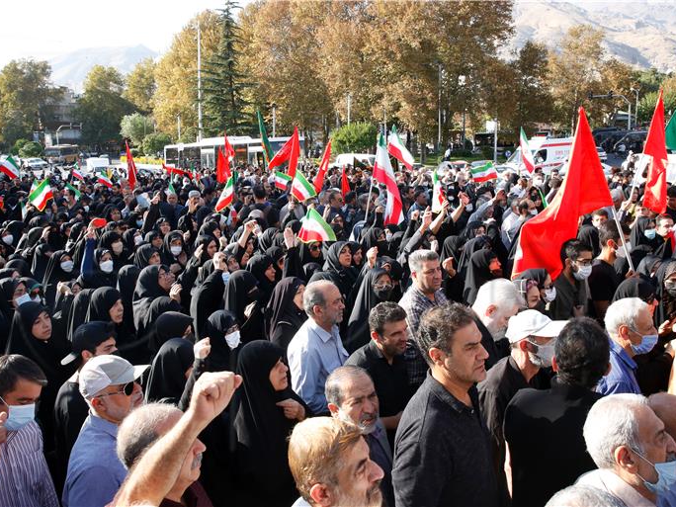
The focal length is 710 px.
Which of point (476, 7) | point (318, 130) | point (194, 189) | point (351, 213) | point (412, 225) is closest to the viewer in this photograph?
point (412, 225)

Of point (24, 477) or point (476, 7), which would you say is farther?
point (476, 7)

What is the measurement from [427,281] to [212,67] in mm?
51409

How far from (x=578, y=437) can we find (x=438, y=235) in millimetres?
6093

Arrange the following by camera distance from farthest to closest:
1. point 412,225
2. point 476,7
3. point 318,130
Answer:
1. point 318,130
2. point 476,7
3. point 412,225

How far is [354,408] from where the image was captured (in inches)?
130

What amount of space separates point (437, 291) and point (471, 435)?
247 cm

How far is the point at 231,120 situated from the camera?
48731mm

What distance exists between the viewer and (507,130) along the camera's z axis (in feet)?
147

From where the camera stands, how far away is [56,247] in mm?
10678

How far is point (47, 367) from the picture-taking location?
5202mm

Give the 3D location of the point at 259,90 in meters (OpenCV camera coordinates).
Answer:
(-5.56, -11.54, 49.93)

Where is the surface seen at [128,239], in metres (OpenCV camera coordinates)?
(-3.11, -0.21, 10.45)

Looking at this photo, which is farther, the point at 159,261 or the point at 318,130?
the point at 318,130

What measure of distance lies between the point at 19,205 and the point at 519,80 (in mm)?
32302

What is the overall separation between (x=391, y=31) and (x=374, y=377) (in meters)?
38.8

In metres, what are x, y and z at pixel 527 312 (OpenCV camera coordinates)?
(1.00, 0.32, 3.78)

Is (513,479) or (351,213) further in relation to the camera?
(351,213)

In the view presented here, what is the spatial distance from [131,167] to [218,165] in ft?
8.11

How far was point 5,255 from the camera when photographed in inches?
417

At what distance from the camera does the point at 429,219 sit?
24.9 feet

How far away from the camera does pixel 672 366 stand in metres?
4.16

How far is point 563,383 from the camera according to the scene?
10.8ft
